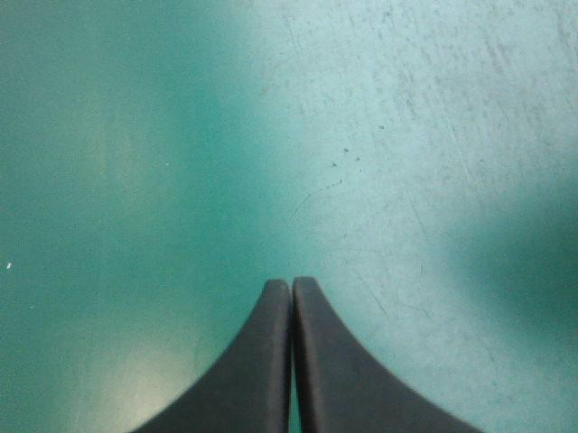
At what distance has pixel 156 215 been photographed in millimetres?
314

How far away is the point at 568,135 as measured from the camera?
297 mm

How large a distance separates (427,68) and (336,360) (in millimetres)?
290

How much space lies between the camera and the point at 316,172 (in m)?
0.31

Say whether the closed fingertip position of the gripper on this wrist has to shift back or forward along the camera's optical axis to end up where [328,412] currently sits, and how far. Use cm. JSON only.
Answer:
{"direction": "back", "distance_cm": 5.8}

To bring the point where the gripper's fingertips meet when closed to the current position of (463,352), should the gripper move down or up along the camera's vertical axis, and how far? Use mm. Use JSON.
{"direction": "down", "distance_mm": 62}

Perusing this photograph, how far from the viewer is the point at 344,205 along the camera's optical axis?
0.30 meters

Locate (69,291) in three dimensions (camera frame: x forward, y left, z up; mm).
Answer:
(303, 145, -66)

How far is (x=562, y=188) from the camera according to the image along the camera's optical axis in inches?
11.32

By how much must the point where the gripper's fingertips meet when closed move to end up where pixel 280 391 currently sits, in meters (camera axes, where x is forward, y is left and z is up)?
(-0.050, 0.002, 0.001)

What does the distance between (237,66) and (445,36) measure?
0.514ft

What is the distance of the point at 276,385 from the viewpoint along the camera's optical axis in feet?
0.23

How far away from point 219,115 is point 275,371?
0.909ft

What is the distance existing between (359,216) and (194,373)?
0.472 ft

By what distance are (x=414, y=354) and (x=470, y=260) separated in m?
0.07

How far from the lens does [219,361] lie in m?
0.08

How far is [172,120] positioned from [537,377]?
290mm

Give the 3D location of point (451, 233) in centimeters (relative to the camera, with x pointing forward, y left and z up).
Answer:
(28.7, -10.6, -2.5)

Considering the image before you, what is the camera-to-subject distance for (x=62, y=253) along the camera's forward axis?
0.31m

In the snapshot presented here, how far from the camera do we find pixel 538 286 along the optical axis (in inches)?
10.69

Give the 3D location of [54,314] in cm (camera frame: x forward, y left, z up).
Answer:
(29.9, 15.3, -8.0)

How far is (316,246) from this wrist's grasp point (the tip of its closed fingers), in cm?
17.4
